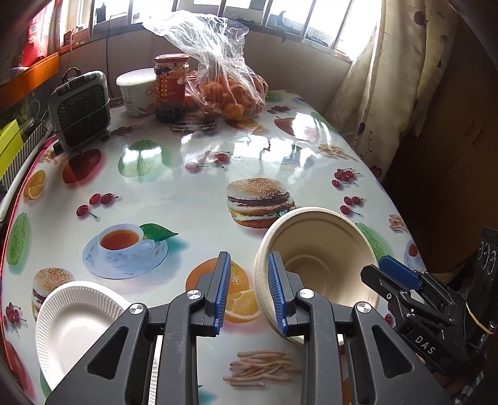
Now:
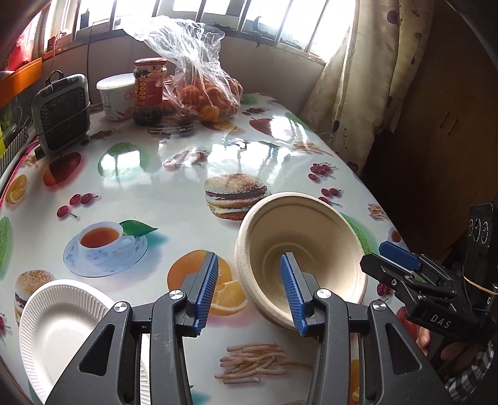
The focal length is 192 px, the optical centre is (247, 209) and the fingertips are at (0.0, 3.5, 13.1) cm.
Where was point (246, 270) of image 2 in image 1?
[262, 280]
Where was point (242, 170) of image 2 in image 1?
[265, 173]
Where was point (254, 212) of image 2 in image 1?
[277, 226]
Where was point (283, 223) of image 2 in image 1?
[303, 237]
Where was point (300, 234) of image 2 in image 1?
[319, 248]
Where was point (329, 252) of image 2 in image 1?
[346, 267]
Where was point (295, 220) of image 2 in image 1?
[316, 234]
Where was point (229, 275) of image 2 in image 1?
[246, 284]
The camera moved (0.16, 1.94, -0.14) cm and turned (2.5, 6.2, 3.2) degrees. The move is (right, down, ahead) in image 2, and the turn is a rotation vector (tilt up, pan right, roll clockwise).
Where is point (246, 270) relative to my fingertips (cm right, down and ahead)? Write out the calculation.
Match in image 1: (262, 280)
Lens distortion: too large to triangulate
Depth ≈ 13.0 cm
Right of the camera ≈ -0.1 cm
Down from the camera ≈ 4.3 cm
Offset = (right, down, depth) - fingertips = (-0.1, 4.3, 13.0) - (0.0, 3.5, 13.1) = (-0.1, 0.8, -0.1) cm
Between the fingers? yes
